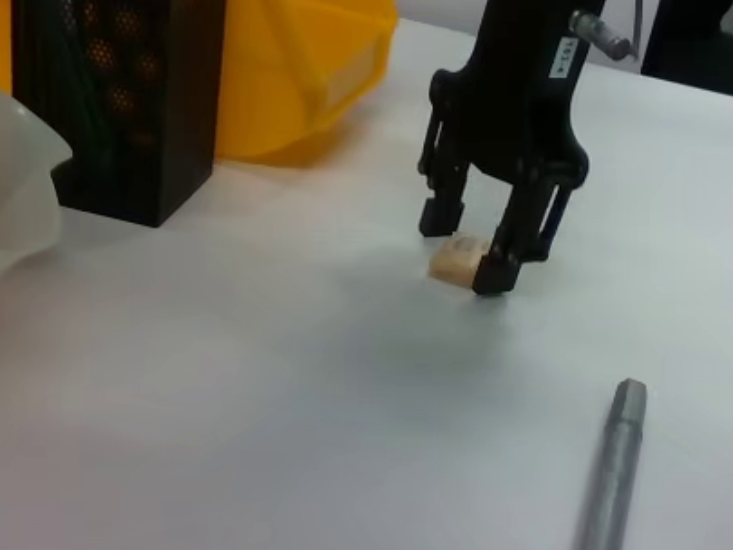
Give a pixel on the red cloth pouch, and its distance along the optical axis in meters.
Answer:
red cloth pouch not visible
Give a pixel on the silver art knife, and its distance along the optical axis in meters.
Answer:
605,507, 0.36 metres
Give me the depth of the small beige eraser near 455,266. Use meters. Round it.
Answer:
approximately 0.49 metres
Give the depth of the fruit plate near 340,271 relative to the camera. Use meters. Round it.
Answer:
not in this picture
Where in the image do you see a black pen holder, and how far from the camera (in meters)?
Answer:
116,75, 0.47 metres
